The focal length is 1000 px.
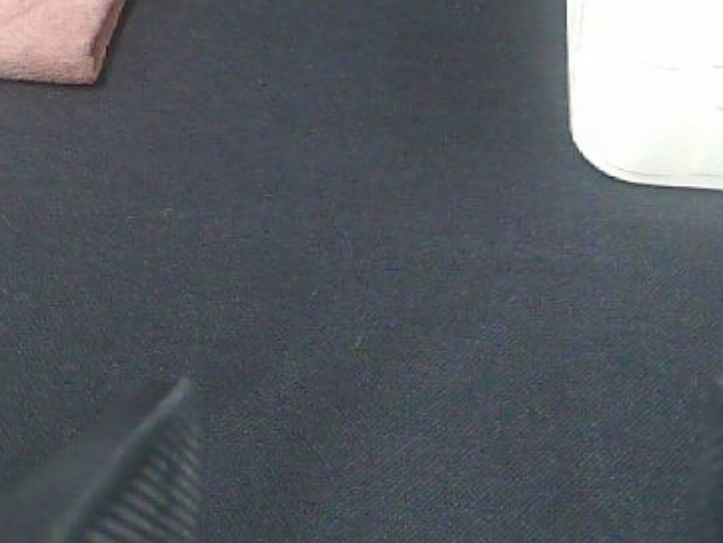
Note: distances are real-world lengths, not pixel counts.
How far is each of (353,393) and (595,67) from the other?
16.9cm

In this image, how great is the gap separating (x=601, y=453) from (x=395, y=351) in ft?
0.293

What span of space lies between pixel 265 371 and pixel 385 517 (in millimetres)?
76

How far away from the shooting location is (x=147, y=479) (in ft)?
0.334

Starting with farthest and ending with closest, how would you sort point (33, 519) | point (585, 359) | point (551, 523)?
point (585, 359) → point (551, 523) → point (33, 519)

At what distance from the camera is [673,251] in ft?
1.413

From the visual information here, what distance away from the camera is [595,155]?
44.8cm

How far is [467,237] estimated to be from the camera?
1.434 ft

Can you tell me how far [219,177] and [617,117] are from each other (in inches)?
7.08

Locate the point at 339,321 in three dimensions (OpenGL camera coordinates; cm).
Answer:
(-0.9, -2.0, -41.4)

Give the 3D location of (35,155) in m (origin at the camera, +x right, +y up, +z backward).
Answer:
(-0.147, 0.053, -0.467)

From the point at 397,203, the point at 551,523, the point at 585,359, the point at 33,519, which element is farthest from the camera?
the point at 397,203

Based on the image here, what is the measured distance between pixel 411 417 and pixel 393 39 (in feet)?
0.698

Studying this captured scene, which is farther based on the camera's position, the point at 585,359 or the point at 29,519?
the point at 585,359

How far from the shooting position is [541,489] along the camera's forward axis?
1.219ft

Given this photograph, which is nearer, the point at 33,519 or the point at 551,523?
the point at 33,519

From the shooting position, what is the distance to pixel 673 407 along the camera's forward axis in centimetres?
38.8

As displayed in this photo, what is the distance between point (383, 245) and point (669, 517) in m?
0.160

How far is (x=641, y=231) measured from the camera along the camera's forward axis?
1.435 feet

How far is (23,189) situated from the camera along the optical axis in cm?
45.7

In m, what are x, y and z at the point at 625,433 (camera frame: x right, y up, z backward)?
(0.101, -0.062, -0.383)

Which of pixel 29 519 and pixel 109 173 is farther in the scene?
pixel 109 173

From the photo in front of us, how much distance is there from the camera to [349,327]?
0.412m
